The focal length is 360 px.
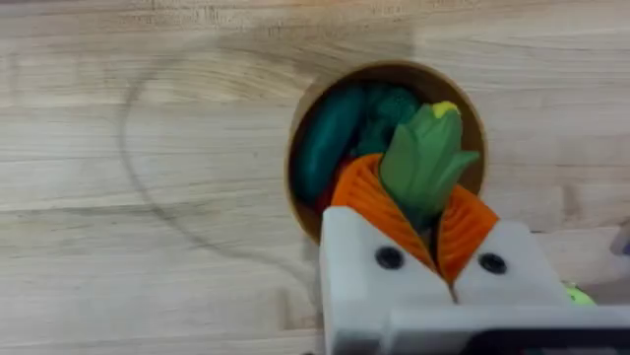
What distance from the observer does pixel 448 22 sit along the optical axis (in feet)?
1.108

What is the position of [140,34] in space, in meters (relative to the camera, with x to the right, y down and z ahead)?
(-0.159, -0.135, 0.331)

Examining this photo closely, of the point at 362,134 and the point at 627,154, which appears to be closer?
the point at 362,134

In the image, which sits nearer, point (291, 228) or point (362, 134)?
point (362, 134)

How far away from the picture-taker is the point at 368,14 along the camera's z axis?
335 millimetres

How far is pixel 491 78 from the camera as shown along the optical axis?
342 millimetres

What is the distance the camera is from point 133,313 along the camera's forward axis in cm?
34.7

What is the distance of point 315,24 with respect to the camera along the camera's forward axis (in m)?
0.334

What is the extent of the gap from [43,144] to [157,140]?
105 millimetres

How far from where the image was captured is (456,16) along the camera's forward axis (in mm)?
337

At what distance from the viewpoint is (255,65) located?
0.335 metres

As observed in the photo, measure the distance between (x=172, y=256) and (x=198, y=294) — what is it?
0.144 ft

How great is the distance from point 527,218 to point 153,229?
363 mm

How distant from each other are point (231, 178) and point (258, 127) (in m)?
0.055

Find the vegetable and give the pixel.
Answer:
(424,162)

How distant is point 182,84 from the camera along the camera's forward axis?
33.4 centimetres

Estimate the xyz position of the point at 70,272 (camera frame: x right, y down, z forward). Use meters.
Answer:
(-0.232, 0.087, 0.343)

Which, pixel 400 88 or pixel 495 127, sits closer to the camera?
pixel 400 88
